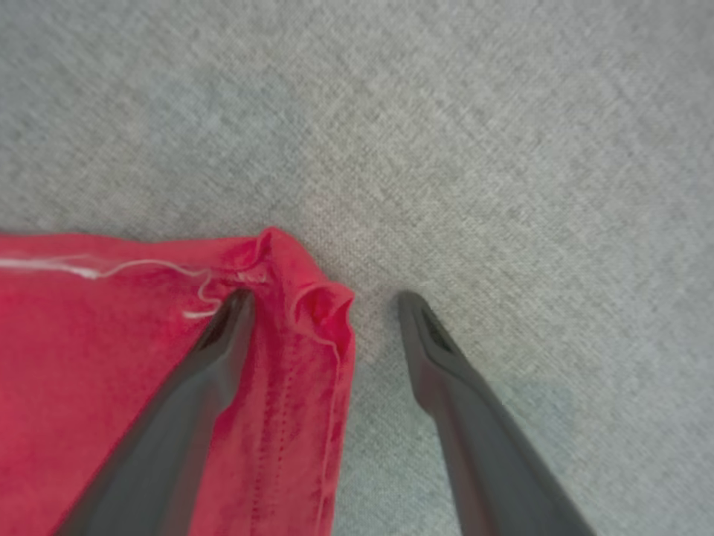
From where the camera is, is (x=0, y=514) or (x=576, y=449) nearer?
(x=0, y=514)

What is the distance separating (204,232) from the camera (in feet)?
0.255

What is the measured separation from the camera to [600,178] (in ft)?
0.324

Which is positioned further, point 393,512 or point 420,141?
point 393,512

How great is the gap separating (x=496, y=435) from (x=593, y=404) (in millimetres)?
68

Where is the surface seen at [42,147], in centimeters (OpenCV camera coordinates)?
(-6.5, -2.5, 6.6)

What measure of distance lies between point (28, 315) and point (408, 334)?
0.288 feet

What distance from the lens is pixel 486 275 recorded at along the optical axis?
9.7 cm

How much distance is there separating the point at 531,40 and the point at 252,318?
9.1cm

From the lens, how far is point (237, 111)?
7.4 centimetres

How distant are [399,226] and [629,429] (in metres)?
0.102

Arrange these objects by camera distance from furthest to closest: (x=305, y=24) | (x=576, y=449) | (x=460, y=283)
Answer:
1. (x=576, y=449)
2. (x=460, y=283)
3. (x=305, y=24)

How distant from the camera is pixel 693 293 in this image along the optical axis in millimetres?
116

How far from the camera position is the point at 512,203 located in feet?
0.308

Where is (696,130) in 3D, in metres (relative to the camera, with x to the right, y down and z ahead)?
(0.089, -0.036, 0.103)

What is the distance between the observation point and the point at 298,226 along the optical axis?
0.271 ft

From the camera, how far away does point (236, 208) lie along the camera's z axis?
0.078 metres
